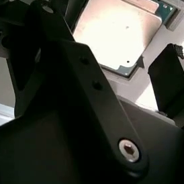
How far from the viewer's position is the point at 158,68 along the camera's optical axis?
0.488ft

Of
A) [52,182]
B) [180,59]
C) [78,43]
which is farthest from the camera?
[180,59]

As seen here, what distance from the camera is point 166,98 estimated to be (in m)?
0.133

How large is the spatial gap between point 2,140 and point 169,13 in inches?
4.45

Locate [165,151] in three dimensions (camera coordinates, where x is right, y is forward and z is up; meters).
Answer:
(0.023, 0.084, -0.019)

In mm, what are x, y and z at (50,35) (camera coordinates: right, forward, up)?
(-16, 99, 21)

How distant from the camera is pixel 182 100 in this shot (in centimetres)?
12.4

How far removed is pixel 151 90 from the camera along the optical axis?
19.9 centimetres

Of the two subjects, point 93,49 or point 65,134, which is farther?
point 93,49

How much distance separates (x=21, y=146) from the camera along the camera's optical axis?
0.065 m

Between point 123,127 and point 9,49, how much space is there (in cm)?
6.0

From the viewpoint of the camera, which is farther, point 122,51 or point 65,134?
point 122,51

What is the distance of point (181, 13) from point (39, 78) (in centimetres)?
8.7

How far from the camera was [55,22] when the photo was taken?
0.107 m

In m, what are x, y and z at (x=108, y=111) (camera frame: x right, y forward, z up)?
(0.005, 0.076, -0.005)

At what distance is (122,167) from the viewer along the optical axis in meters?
0.064

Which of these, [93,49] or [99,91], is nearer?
[99,91]

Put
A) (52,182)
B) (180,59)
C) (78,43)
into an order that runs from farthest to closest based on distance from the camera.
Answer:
1. (180,59)
2. (78,43)
3. (52,182)

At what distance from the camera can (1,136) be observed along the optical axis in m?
0.066

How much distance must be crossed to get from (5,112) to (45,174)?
17.7 cm

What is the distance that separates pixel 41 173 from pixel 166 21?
0.115 m

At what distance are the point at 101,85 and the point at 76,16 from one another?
0.250ft

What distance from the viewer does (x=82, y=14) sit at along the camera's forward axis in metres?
0.140
